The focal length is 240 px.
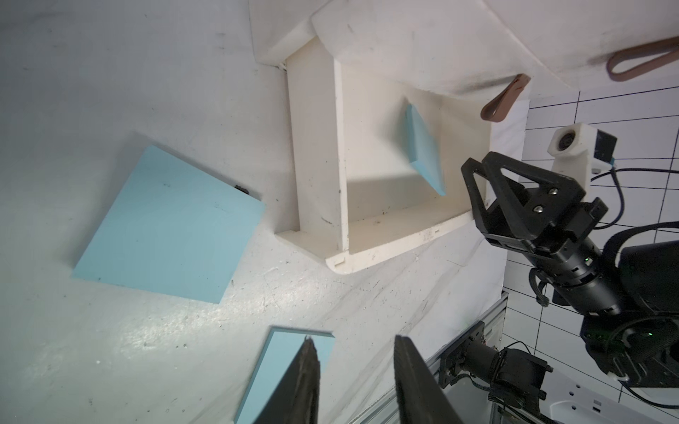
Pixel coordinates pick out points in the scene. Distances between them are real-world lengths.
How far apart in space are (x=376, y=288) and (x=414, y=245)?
0.117 meters

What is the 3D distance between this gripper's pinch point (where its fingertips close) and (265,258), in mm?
128

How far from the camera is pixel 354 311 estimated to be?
286mm

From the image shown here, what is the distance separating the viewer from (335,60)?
138mm

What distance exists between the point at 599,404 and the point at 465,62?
0.528 m

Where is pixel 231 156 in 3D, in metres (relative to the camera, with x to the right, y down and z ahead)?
(-0.086, -0.038, 0.172)

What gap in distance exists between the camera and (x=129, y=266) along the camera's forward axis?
139mm

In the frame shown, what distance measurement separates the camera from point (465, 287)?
509mm

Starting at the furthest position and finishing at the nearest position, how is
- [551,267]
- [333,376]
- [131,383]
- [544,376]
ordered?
[544,376] → [333,376] → [551,267] → [131,383]

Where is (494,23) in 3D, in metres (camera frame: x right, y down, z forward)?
(0.060, -0.074, 0.099)

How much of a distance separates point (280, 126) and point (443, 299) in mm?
409

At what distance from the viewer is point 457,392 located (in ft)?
1.728

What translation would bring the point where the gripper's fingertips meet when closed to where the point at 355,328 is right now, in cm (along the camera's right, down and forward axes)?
(0.5, 8.3, 19.7)

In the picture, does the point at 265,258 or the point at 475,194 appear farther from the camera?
the point at 475,194

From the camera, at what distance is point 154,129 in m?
0.142

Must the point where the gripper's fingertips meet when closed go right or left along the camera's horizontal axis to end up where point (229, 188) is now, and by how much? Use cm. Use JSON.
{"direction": "left", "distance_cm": 8.5}

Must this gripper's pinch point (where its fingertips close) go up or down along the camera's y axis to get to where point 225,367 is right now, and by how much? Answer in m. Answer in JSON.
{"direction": "down", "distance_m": 0.066}

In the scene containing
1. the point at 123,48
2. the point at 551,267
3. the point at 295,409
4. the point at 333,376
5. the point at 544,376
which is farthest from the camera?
the point at 544,376

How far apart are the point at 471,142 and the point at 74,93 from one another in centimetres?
34.6

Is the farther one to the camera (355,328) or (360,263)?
(355,328)

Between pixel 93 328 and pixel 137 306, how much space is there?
2.1 cm

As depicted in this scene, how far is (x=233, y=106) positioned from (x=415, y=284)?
0.326m

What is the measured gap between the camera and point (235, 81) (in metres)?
0.167

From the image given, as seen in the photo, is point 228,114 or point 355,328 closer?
point 228,114

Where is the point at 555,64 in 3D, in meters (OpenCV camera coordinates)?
(0.118, -0.081, 0.137)

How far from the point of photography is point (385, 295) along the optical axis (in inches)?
12.75

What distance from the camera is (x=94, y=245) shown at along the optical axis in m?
0.131
